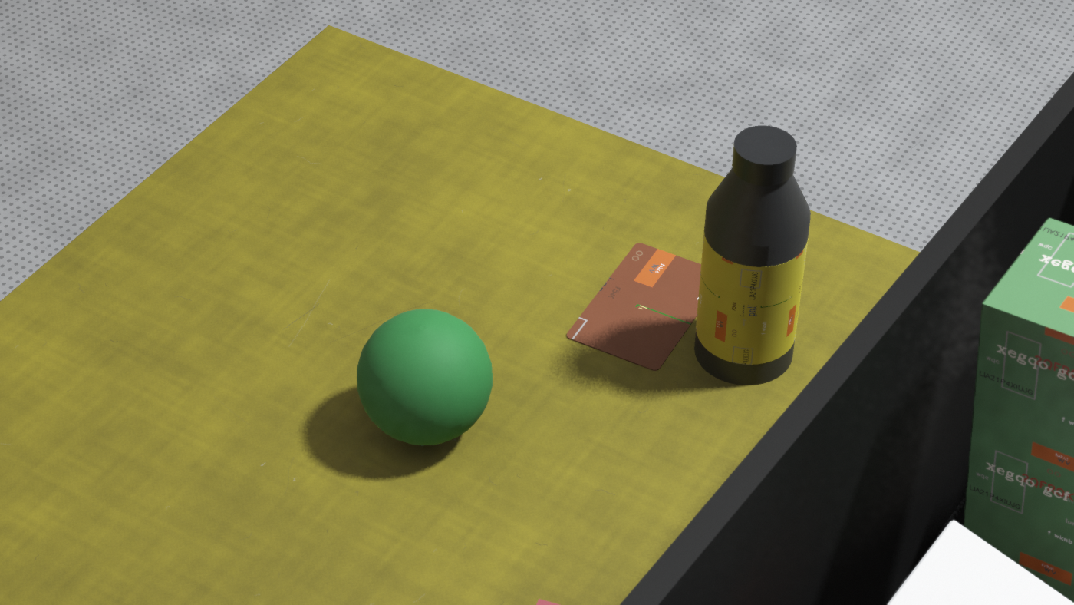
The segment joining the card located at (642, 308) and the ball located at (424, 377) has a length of 16.5 centimeters.
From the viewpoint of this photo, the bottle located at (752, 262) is 101.9 centimeters away.
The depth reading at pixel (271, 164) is 120.3 centimeters.
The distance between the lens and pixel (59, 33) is 263.5 centimeters.
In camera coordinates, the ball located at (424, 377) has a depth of 99.8 centimeters.
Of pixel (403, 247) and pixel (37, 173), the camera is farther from pixel (37, 173).
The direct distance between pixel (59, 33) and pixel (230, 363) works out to 165.4 centimeters.
